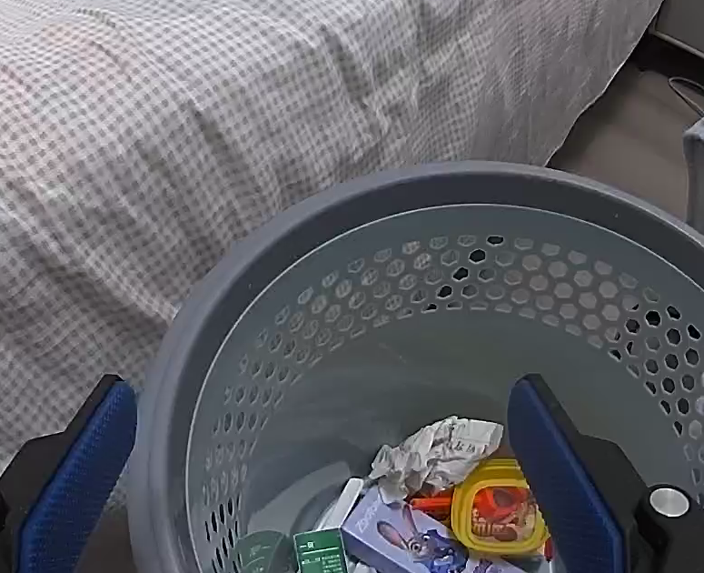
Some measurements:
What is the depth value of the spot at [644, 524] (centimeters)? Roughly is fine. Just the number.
7
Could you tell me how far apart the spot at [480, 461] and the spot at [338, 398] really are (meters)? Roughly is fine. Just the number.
0.13
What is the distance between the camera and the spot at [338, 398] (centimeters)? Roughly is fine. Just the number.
31
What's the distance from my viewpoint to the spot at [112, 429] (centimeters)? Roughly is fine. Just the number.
10
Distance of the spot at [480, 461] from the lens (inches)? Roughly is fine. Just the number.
14
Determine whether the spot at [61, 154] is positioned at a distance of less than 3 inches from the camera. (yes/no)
No
